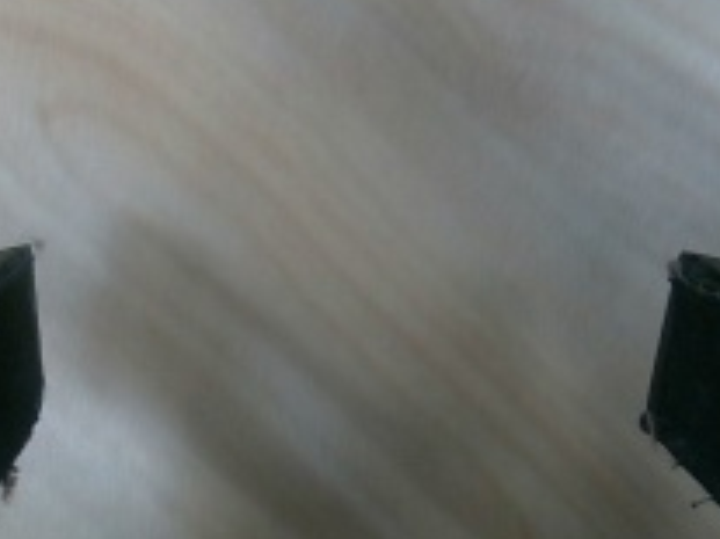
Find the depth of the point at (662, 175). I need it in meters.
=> 0.126 m
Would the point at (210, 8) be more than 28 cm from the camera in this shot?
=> nope
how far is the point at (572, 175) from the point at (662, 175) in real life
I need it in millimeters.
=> 14 mm
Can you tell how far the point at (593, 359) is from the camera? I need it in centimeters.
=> 12.5 cm
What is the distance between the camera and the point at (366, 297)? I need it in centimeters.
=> 12.1 cm
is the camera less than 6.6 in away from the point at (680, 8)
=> yep
